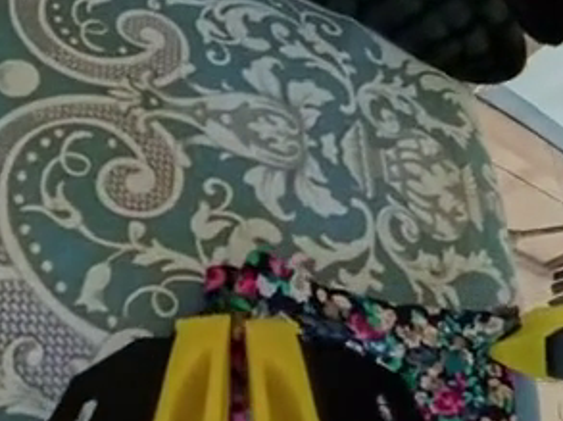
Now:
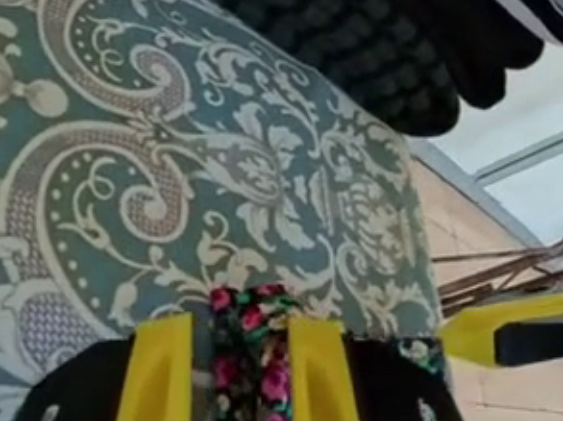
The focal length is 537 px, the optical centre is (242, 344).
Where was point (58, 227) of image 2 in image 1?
[22, 210]
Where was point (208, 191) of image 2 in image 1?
[208, 157]
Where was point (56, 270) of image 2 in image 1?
[17, 254]
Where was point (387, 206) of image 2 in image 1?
[445, 163]
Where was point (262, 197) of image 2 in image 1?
[278, 159]
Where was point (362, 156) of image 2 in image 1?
[412, 109]
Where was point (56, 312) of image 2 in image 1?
[14, 300]
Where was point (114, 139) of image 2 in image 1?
[92, 111]
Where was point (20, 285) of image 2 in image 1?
out of view
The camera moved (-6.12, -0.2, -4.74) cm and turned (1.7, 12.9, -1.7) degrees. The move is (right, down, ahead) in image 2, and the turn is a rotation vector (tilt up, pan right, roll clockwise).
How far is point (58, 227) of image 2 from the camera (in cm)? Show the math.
Match in image 1: (22, 210)
Lens distortion: too large to triangulate
Depth by eye: about 25.9 cm
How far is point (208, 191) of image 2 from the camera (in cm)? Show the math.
Match in image 1: (208, 157)
Lens distortion: too large to triangulate
Depth by eye: about 33.8 cm
